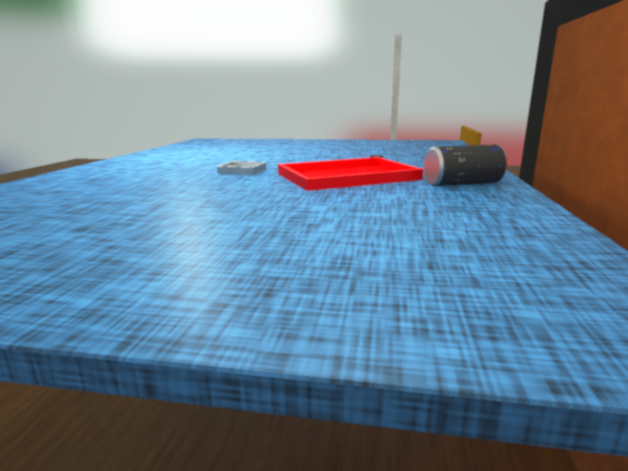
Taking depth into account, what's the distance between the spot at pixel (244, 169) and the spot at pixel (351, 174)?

About 21 cm

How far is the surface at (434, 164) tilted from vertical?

About 0°

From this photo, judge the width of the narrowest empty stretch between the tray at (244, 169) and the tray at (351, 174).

About 4 cm

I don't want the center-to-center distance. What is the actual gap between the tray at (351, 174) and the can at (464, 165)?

About 2 cm

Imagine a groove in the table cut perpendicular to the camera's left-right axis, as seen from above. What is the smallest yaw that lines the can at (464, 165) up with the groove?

About 79°

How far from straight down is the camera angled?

About 71°

